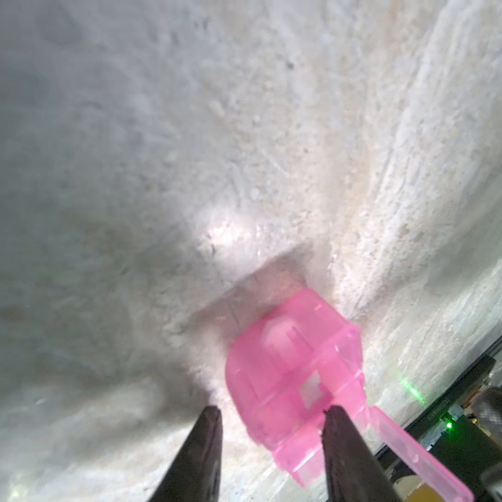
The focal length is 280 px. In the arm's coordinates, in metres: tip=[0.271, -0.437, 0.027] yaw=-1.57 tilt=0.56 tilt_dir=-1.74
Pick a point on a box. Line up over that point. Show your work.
Box: pixel (291, 369)
Spot straight below the gripper: (271, 415)
Gap right in the image ≈ 0.006 m
Gap up in the image ≈ 0.022 m
Image right, in the arm's axes = (cos(yaw), sin(yaw)) = (cos(-1.57), sin(-1.57)) = (0.001, -1.000)
Image up, in the arm's axes = (-sin(yaw), cos(yaw)) = (1.000, 0.001)
Move = gap right × image right + gap up × image up = 0.006 × (0.001, -1.000) + 0.022 × (1.000, 0.001) = (0.022, -0.006) m
Target = tip + move = (0.271, -0.437) + (0.022, -0.006) = (0.293, -0.443) m
Distance to move = √(0.022² + (-0.006)²) = 0.023 m
Lined up already (within 0.02 m)? 0.023 ≥ 0.02, so no
